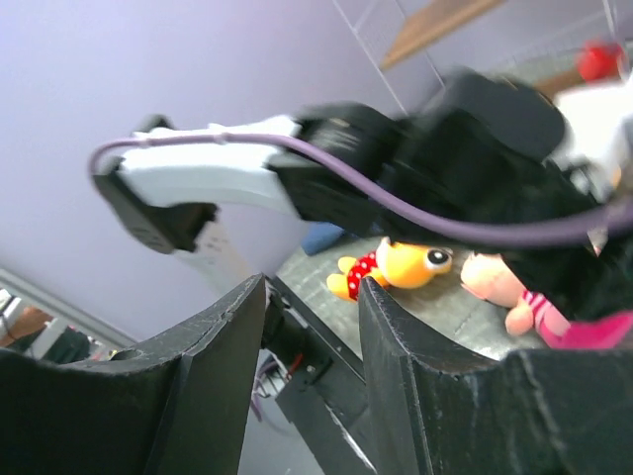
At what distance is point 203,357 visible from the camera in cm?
7.8

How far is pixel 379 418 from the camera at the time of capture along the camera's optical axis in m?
0.092

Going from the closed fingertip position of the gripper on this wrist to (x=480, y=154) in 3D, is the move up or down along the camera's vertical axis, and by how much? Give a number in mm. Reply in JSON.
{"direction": "up", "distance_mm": 60}

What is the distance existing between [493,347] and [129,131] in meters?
0.742

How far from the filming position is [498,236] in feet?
0.778

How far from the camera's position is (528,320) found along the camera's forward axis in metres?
0.407

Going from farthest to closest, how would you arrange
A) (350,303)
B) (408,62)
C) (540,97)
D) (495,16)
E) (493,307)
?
(408,62)
(495,16)
(350,303)
(493,307)
(540,97)

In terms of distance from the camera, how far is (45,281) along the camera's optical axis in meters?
0.755

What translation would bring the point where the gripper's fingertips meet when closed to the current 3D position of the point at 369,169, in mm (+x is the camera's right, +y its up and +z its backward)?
(35, 61, -105)

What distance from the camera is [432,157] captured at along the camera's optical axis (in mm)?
219

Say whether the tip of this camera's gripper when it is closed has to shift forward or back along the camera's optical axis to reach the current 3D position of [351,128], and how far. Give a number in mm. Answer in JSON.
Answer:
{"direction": "forward", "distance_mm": 113}

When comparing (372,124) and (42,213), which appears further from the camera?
(42,213)

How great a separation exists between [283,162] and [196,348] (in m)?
0.197

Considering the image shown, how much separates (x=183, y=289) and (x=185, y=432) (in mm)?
868

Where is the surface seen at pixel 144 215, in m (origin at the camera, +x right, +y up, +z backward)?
(-0.173, 0.020, -0.374)

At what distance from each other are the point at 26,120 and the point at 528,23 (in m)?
0.989

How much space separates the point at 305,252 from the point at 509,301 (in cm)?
53.8

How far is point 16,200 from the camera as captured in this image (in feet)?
2.319

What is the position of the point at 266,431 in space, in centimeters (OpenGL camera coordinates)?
(-9.2, -31.2, -61.6)

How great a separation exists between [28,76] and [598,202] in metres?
0.857

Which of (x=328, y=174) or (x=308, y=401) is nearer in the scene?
(x=328, y=174)

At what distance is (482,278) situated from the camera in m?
0.448

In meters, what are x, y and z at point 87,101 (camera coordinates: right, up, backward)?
(-0.443, 0.251, -0.721)

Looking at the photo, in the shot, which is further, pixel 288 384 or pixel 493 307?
pixel 288 384

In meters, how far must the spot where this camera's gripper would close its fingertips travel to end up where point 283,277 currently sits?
0.764

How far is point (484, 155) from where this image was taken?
0.645ft

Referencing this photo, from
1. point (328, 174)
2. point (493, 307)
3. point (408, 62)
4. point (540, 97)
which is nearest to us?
point (540, 97)
